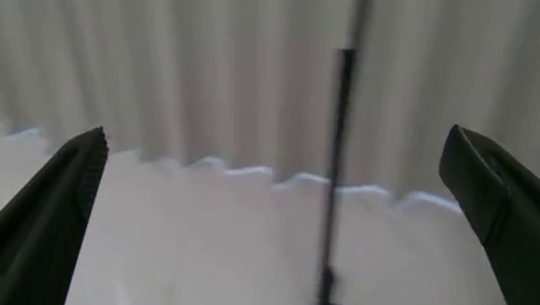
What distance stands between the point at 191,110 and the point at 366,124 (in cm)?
62.2

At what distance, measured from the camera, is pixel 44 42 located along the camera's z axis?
1542 millimetres

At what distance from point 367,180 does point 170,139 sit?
2.426 ft

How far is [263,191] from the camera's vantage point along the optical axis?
5.098ft

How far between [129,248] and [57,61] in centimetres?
76.3

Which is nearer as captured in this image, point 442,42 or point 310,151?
point 442,42

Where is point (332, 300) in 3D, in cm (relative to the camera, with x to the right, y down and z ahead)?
(16.8, 40.2, 120.9)

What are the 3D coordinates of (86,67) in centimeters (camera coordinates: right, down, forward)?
(-66.8, -30.8, 155.6)

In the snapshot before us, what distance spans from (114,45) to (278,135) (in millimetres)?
645

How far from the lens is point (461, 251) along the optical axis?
4.483ft

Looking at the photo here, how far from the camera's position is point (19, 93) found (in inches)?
66.60

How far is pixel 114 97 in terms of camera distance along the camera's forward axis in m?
1.597

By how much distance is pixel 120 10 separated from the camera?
4.636 feet

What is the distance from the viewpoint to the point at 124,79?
1.550m

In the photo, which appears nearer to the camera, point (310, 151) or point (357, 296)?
point (357, 296)

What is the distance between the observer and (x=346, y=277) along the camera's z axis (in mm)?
1278

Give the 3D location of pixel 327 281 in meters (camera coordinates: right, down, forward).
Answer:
(0.153, 0.350, 1.211)

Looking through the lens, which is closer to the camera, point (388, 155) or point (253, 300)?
point (253, 300)

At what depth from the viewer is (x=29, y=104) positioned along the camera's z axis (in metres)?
1.708

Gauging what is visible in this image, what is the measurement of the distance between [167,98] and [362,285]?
891 millimetres

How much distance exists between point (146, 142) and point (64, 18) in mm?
530
